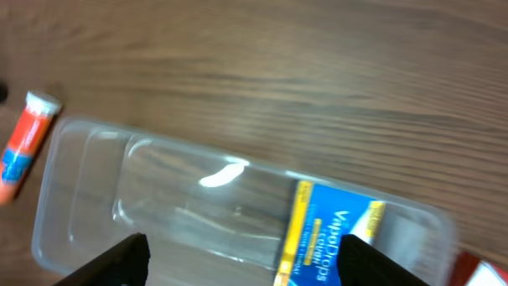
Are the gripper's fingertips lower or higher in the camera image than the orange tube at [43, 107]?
lower
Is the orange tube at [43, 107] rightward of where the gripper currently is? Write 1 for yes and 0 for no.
0
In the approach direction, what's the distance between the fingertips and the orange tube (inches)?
8.7 inches
